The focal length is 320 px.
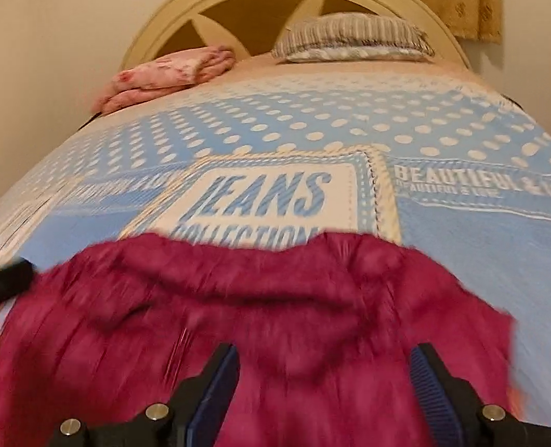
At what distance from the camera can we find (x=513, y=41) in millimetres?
1045

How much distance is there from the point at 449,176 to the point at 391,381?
11.43 inches

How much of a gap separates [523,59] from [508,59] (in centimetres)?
8.8

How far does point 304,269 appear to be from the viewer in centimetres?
23.2

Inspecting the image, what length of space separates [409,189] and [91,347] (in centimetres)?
35.8

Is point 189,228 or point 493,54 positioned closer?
point 189,228

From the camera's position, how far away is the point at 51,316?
0.253m

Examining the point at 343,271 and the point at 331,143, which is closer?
the point at 343,271

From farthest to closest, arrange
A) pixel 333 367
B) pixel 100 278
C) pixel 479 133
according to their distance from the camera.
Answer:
1. pixel 479 133
2. pixel 100 278
3. pixel 333 367

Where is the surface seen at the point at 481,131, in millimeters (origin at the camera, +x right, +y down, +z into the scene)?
(346, -174, 454)

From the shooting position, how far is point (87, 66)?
1580 millimetres

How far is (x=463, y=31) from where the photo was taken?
1080 millimetres

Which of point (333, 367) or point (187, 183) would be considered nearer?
point (333, 367)

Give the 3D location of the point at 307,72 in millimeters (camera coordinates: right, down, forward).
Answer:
(88, -487, 944)

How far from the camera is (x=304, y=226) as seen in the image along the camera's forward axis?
1.052 ft

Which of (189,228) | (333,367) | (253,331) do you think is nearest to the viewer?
(333,367)

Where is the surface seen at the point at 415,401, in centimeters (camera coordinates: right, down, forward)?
(7.4, 9.6, 14.1)

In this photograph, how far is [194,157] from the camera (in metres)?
0.516

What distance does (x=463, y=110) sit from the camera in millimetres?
536

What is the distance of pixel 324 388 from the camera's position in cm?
16.3

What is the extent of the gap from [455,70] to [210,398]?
1185mm

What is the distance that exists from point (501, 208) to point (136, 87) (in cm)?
123.5

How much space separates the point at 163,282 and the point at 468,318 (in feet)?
0.783
